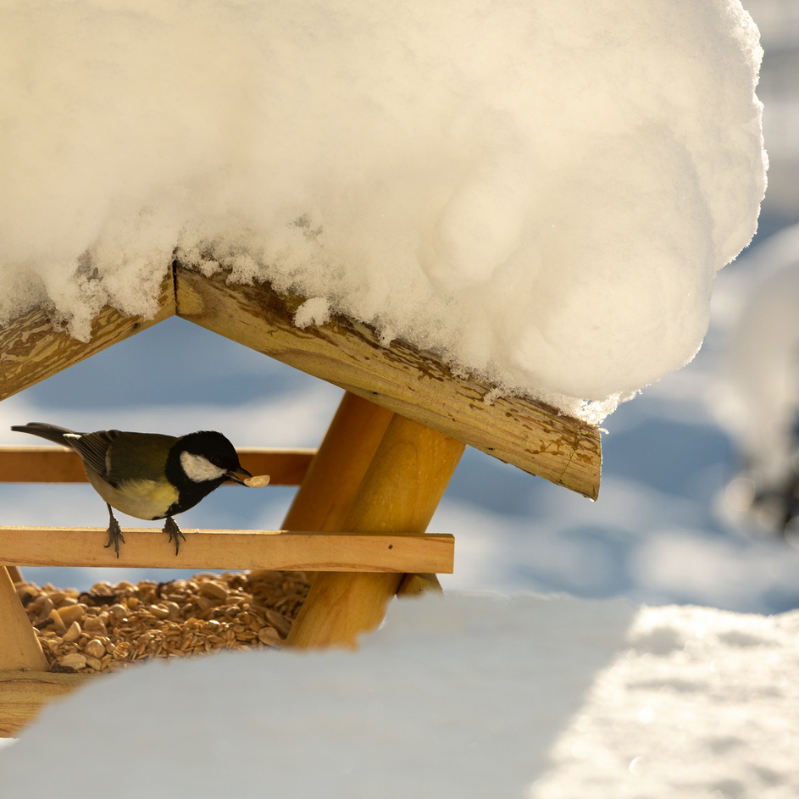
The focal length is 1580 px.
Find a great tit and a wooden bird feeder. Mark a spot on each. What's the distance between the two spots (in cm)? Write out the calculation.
Great tit: at (150, 471), depth ≈ 79.7 cm
Wooden bird feeder: at (317, 532), depth ≈ 81.4 cm
Gap in the image plane ≈ 9.2 cm
Depth gap = 81.4 - 79.7 = 1.7 cm
Straight-line distance = √(gap in the image plane² + depth gap²) = √(9.2² + 1.7²) = 9.4 cm
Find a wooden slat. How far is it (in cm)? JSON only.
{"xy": [154, 546], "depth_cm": 80.4}
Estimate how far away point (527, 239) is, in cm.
74.8
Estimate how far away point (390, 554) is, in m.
0.801
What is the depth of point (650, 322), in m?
0.733
